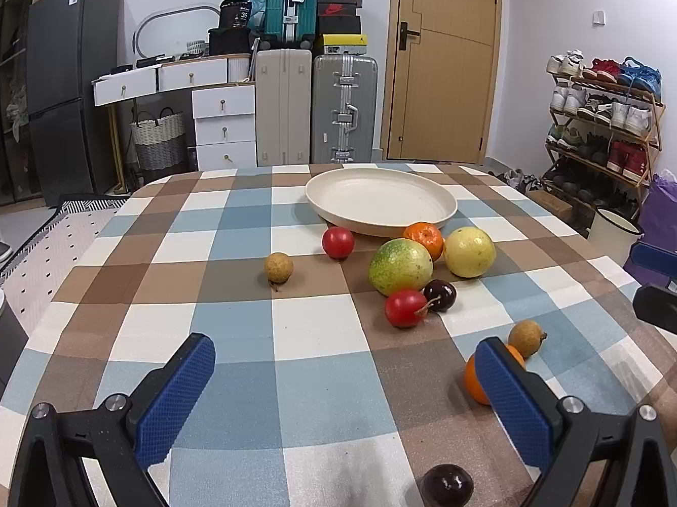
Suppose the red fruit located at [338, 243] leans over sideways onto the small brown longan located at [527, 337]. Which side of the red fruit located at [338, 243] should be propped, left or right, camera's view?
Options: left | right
right
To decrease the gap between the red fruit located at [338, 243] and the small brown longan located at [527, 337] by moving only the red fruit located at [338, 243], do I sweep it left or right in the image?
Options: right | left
right
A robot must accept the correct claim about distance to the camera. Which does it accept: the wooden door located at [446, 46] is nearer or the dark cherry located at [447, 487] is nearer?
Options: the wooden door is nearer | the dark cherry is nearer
the dark cherry is nearer
